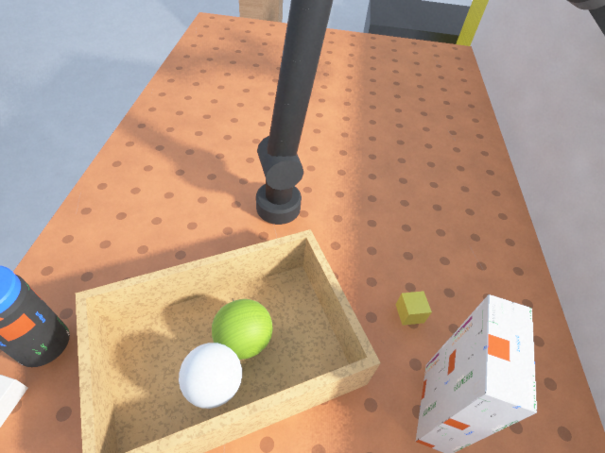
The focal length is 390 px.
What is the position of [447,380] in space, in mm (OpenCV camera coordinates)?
(150, 160, 399)

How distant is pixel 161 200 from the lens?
65.2 cm

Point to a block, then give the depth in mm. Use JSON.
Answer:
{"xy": [413, 308], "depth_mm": 518}

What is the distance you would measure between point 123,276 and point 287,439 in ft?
1.044

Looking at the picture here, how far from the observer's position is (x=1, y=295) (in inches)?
14.73

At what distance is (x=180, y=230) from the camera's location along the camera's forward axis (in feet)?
2.015

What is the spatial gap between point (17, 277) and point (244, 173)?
39.4 centimetres

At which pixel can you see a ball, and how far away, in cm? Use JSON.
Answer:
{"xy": [210, 376], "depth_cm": 39.0}

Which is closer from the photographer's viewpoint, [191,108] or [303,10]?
[303,10]

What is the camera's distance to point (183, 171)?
0.701m

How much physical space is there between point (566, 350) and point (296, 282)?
1.261 feet

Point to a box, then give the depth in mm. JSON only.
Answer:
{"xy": [479, 377], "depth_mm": 321}

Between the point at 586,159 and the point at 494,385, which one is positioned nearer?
the point at 494,385

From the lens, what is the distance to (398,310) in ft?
1.795

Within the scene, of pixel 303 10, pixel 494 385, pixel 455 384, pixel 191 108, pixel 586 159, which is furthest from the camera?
pixel 191 108

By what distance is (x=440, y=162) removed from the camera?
0.767 meters

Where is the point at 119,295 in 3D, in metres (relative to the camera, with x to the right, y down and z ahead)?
(-0.223, 0.085, 0.469)

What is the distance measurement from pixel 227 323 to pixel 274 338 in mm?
90

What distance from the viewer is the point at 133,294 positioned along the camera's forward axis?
1.568ft

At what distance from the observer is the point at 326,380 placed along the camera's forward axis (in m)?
0.408
